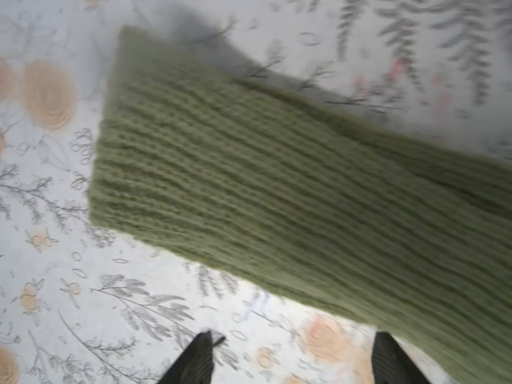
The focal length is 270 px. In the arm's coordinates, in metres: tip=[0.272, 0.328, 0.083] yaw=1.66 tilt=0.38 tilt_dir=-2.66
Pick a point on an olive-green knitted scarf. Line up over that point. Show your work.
Olive-green knitted scarf: at (430, 241)
Going straight down, the gripper lands at: (306, 291)
Gap right in the picture ~ 0.056 m
Gap up in the picture ~ 0.027 m
Picture right, in the arm's axes = (cos(yaw), sin(yaw)) = (cos(1.66), sin(1.66)) = (-0.089, 0.996)
Picture up, in the arm's axes = (-sin(yaw), cos(yaw)) = (-0.996, -0.089)
Move = gap right * picture right + gap up * picture up = 0.056 * (-0.089, 0.996) + 0.027 * (-0.996, -0.089) = (-0.032, 0.053) m
Target = tip + move = (0.272, 0.328) + (-0.032, 0.053) = (0.240, 0.381) m
Distance to move = sqrt((-0.032)**2 + 0.053**2) = 0.062 m
Lined up before the move (within 0.02 m)? 0.062 >= 0.02, so no
